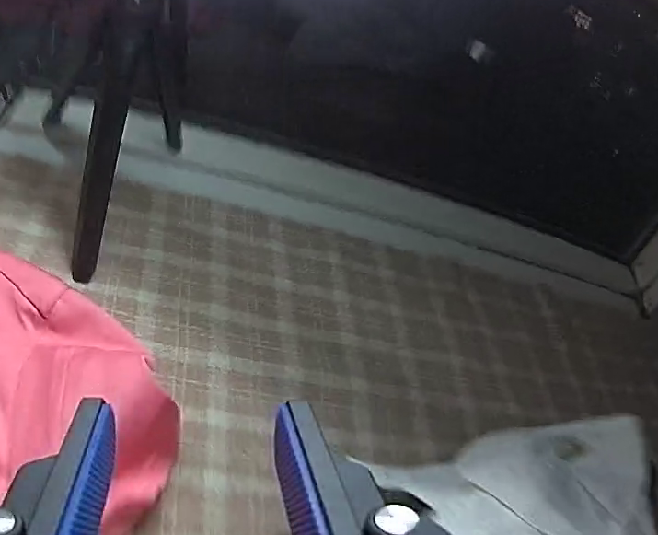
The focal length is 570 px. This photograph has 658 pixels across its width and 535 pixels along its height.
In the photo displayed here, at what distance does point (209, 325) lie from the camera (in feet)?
1.17

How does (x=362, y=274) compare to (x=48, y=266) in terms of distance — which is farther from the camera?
(x=362, y=274)

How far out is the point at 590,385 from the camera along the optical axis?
1.880 ft

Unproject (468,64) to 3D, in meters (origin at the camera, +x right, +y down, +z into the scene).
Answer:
(0.134, -0.180, 0.485)

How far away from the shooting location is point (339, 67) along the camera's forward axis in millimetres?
466

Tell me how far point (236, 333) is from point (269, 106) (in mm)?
219

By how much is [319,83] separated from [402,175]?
13.6 centimetres

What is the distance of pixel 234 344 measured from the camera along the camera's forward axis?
0.35 meters

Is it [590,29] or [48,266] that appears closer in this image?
[48,266]

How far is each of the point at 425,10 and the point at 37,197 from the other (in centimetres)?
34.4

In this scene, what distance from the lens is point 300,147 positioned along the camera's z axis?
519 millimetres

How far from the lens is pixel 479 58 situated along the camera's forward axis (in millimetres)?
482

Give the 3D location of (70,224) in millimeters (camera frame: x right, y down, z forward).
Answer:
(-177, -31, 362)

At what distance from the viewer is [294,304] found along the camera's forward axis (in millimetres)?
406

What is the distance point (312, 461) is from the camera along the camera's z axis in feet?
0.32

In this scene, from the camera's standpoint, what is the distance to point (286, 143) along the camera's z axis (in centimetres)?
51.2

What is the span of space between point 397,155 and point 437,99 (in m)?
0.07

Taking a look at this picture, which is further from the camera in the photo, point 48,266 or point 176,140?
point 176,140

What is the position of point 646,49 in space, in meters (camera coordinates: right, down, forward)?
(0.341, -0.215, 0.490)

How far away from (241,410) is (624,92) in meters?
0.51

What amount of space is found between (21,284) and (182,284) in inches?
4.52
